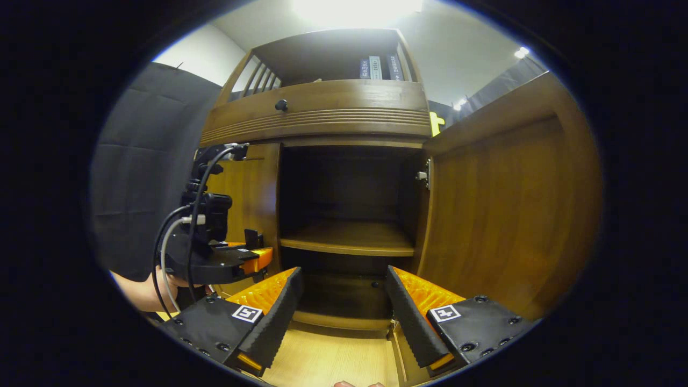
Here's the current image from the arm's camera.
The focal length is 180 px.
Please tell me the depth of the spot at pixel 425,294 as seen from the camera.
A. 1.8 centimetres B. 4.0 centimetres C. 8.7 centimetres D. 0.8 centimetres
C. 8.7 centimetres
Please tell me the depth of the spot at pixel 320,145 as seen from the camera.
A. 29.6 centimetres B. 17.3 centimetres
A. 29.6 centimetres
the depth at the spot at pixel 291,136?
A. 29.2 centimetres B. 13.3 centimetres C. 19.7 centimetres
A. 29.2 centimetres
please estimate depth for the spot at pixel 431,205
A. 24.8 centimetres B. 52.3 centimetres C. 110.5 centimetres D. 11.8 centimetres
A. 24.8 centimetres
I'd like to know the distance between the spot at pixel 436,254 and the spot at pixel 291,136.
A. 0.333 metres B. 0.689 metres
A. 0.333 metres
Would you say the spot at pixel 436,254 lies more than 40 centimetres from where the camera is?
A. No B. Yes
A. No
